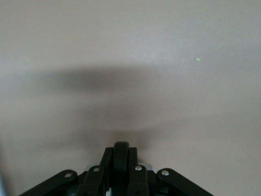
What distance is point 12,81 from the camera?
199 mm

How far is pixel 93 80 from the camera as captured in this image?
200 millimetres

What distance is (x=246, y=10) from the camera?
0.18 m

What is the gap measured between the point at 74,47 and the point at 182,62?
13.4 centimetres

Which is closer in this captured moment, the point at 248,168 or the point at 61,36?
the point at 61,36

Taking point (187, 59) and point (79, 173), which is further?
point (79, 173)

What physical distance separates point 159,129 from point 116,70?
0.318 ft

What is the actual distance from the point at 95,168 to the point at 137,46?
0.465 ft

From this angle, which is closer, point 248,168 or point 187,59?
point 187,59

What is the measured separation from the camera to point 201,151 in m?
0.22

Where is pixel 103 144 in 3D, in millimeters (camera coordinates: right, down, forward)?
(-39, 63, 217)

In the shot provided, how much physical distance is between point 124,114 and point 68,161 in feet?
0.35

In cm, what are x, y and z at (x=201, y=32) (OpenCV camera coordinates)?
(8.5, -7.9, 18.9)

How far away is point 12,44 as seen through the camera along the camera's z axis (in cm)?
19.0

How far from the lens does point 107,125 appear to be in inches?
8.33

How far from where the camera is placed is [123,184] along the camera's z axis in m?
0.13

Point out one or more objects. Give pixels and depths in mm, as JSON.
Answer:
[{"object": "dark handle", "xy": [121, 163], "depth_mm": 137}]

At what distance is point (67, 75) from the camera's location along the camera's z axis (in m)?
0.20
